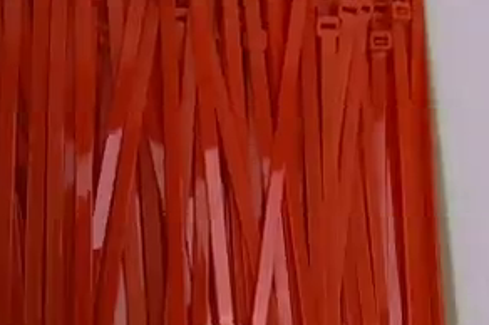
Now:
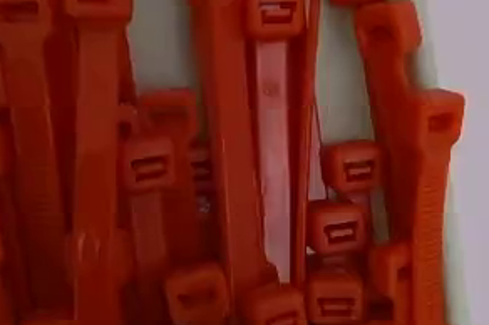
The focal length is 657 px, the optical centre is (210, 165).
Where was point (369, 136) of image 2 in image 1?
out of view
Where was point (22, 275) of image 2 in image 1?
out of view
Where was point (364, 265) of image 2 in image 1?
out of view
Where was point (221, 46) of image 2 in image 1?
out of view
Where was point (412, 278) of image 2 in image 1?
out of view
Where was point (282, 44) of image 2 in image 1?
out of view
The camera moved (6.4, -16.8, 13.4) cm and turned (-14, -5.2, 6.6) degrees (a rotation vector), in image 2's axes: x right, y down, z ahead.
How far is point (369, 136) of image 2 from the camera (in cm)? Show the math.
Same point in image 1: out of view, so can't triangulate
Estimated depth ≈ 11.6 cm
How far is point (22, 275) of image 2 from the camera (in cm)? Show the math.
Same point in image 1: out of view, so can't triangulate
Estimated depth ≈ 9.8 cm
